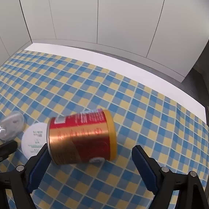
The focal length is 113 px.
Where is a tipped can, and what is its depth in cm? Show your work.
Location: (82, 139)
Opposite edges: (47, 140), (116, 133)
Size in the image = sqrt((116 - 47)^2 + (140 - 133)^2) = 69 px
True size: about 6.2 cm
Distance = focal length * true size / size in the image = 113 * 6.2 / 69 = 10.2 cm
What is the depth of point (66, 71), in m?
0.206
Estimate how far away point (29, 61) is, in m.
0.232
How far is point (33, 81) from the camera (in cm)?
19.9
